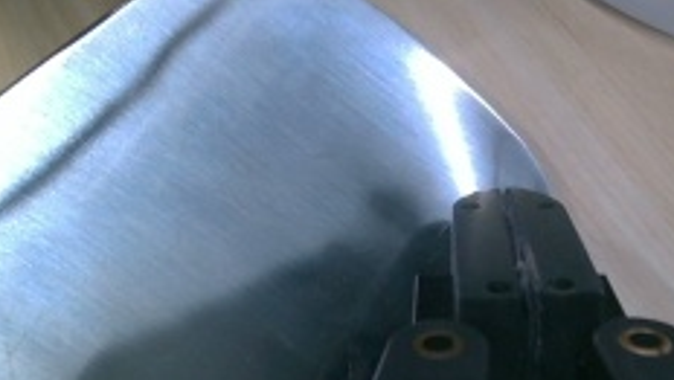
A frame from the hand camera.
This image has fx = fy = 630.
**Question:** Pixel (495, 349) and pixel (175, 361): distance? (Unit: m)
**Answer:** approx. 0.051 m

**Question:** Tell me the distance from the viewpoint to pixel (631, 192). (Unit: m)
**Answer:** approx. 0.116 m

**Question:** From where the camera stands, is pixel (443, 262) or pixel (495, 349) closer?
**Answer:** pixel (495, 349)

**Question:** Distance of pixel (355, 79) from the lens? (Unit: m)
**Answer:** approx. 0.120 m

**Question:** Distance of pixel (332, 236) from the lens? (Unit: m)
**Answer:** approx. 0.106 m

**Question:** Estimate the true distance between pixel (384, 300) and pixel (443, 262). (Unit: m)
**Answer:** approx. 0.011 m

